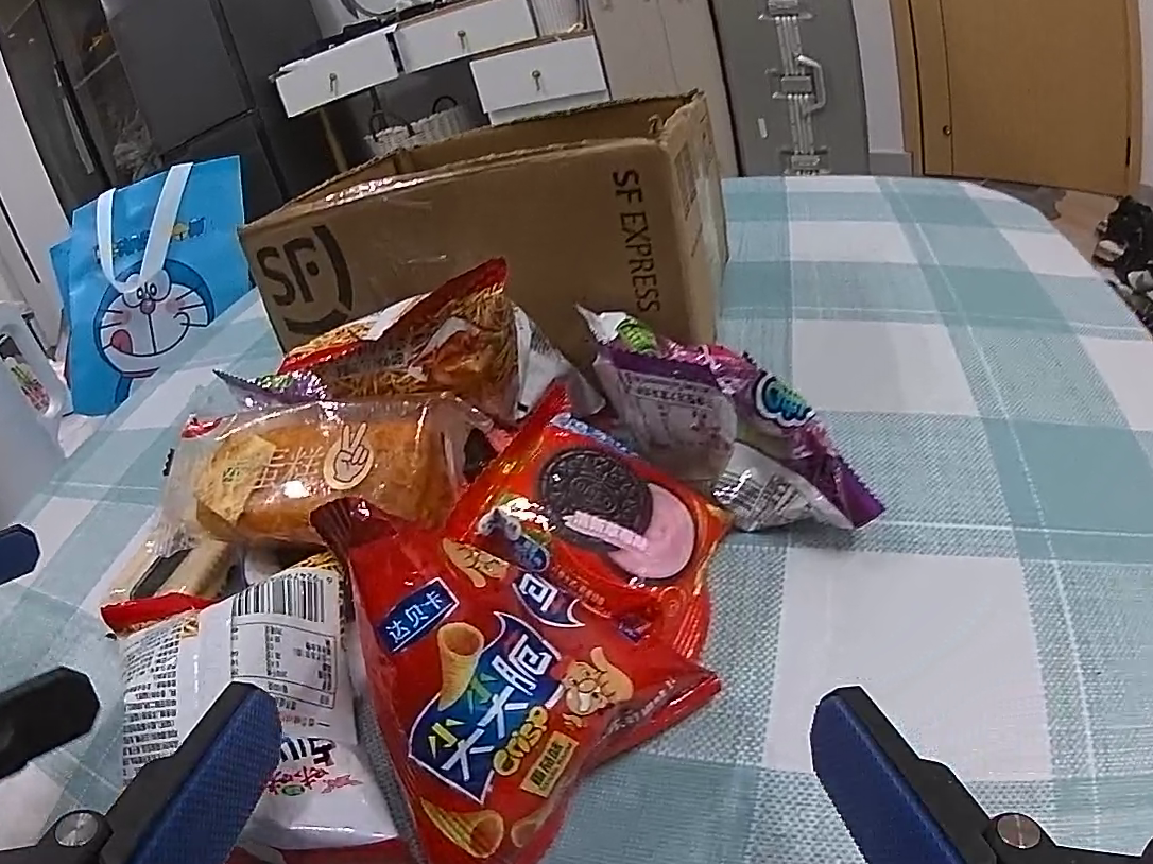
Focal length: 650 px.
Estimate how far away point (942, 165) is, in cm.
170.8
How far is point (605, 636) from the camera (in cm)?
14.0
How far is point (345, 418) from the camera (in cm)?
18.6
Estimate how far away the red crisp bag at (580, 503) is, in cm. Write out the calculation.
Real span ≈ 6.1 cm
Endpoints: (496, 459), (706, 568)
Span in pixels = sqrt((706 - 496)^2 + (568 - 459)^2) = 237 px
Depth = focal length * real span / span in pixels = 650 * 6.1 / 237 = 16.7 cm
